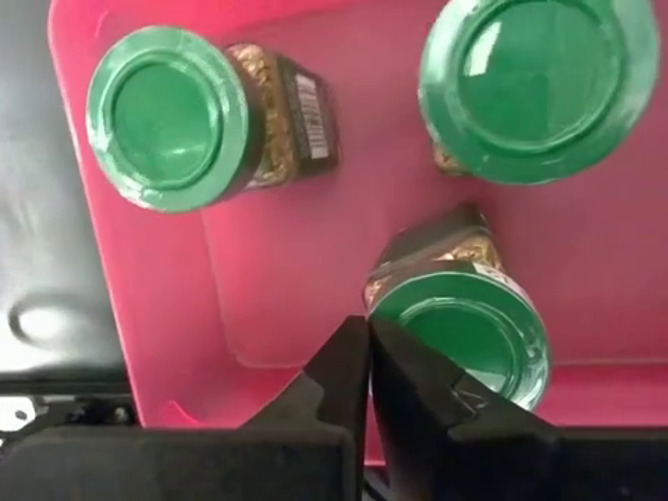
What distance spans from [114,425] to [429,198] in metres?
0.209

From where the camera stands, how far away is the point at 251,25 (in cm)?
20.8

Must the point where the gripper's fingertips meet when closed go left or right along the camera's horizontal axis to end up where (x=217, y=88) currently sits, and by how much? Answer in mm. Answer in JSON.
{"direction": "left", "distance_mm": 37}

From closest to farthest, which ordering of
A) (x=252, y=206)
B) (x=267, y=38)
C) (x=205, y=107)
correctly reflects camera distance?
(x=205, y=107)
(x=267, y=38)
(x=252, y=206)

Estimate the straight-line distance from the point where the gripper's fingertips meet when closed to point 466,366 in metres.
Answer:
0.025

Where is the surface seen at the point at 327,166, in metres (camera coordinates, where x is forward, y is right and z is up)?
(0.191, -0.003, 0.036)

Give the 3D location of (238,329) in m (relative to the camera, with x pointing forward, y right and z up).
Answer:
(0.250, -0.053, -0.044)

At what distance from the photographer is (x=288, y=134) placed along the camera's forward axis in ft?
0.459

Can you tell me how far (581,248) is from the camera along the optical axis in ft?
0.665

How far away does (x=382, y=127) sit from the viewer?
20.9 cm

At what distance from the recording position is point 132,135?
0.116 m

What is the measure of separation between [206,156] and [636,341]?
0.205m

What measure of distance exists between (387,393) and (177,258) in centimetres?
16.1

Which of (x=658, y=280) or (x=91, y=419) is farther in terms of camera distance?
(x=91, y=419)

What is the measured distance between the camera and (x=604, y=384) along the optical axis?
0.201 metres

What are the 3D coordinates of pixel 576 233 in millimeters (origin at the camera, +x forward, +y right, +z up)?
(202, 108, 8)

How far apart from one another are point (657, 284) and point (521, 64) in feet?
0.522

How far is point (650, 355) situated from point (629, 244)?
5.4 cm

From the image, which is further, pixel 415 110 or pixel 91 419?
pixel 91 419

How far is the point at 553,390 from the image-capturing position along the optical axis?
0.203m

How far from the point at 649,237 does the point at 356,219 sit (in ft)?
0.422

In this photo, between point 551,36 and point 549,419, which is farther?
point 549,419

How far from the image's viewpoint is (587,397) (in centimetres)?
19.5

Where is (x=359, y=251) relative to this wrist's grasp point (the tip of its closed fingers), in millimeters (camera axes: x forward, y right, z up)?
(116, 4, 20)

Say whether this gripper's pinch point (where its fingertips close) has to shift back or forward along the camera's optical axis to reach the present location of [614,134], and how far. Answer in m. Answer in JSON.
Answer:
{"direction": "back", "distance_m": 0.017}

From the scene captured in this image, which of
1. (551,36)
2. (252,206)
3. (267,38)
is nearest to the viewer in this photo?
(551,36)

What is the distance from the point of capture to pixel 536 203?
0.202m
